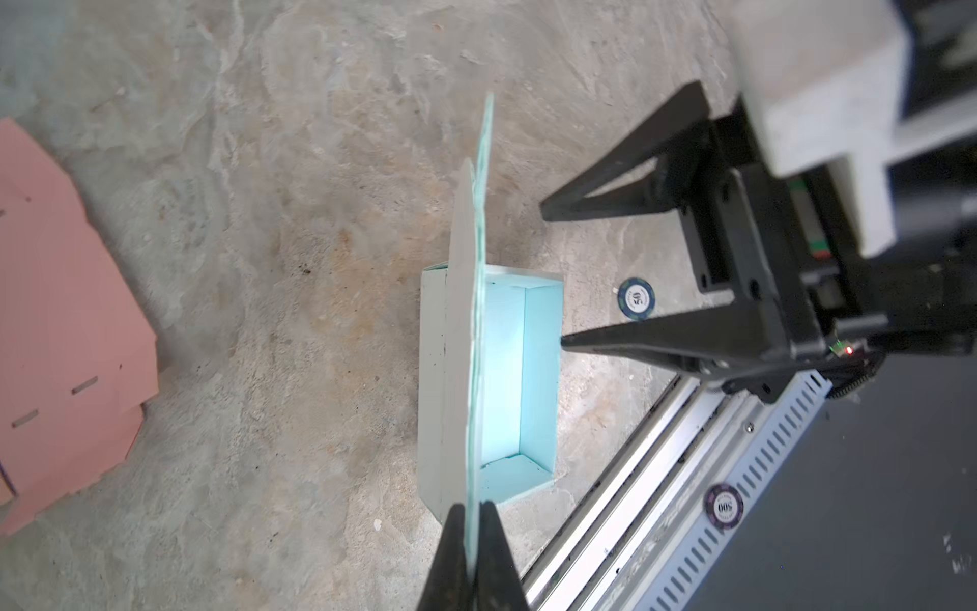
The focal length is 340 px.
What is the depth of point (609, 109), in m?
0.365
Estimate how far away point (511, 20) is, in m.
0.356
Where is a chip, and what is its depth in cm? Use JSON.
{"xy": [636, 299], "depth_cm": 35.0}
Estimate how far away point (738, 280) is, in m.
0.144
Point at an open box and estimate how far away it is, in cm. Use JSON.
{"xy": [537, 370], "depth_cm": 27.3}
